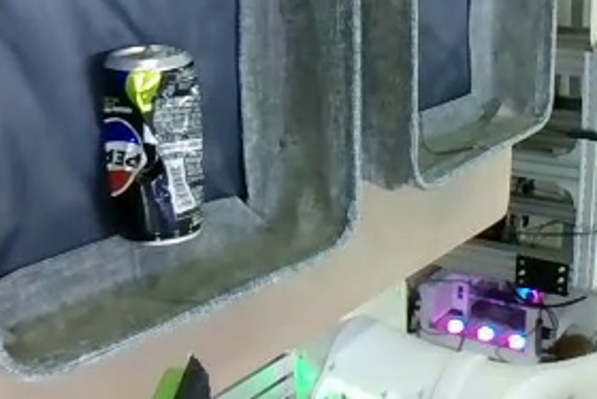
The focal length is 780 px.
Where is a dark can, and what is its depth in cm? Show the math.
Pixel: (152, 146)
Edges: (147, 45), (156, 243)
Apparent size = √((156 − 147)² + (243 − 45)²) = 198 px
Actual size ≈ 11.5 cm
Depth = focal length × actual size ÷ apparent size = 780 × 11.5 ÷ 198 = 45.3 cm
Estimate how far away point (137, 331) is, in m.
0.399
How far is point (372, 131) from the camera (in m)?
0.611
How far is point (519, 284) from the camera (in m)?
2.023
